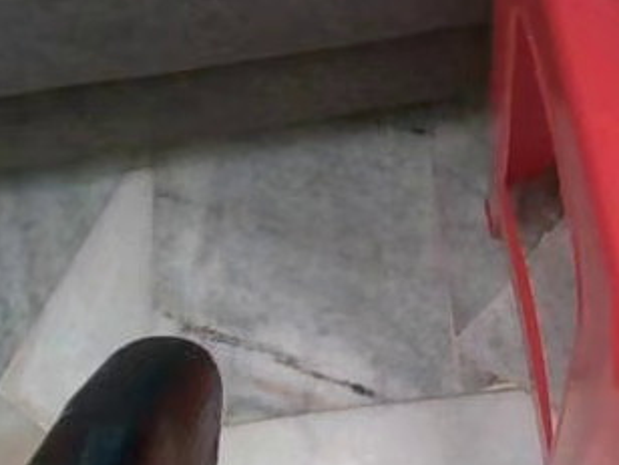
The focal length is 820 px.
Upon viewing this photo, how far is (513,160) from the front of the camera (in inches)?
22.15

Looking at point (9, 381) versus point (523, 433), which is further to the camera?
point (9, 381)

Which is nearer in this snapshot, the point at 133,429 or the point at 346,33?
the point at 133,429

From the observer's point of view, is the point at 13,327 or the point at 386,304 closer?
the point at 386,304

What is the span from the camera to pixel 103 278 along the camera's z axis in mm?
844

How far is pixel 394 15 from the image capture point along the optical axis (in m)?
0.529

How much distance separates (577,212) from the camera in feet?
0.892

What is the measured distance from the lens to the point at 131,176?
2.899 feet

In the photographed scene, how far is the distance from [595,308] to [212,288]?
57.2 cm

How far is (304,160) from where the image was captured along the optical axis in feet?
2.725

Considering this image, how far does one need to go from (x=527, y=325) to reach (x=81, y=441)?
0.527 m

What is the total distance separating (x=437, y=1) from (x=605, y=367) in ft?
1.044

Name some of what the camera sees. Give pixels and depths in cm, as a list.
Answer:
- marble floor (296, 296): 76.9 cm

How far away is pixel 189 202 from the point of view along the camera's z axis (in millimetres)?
850

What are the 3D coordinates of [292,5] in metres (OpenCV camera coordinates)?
(-0.010, -0.140, 0.519)

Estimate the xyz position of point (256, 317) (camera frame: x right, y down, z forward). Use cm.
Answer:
(-5.0, 8.1, 77.3)

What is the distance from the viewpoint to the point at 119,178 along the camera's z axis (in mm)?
887

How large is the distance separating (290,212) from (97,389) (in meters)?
0.728
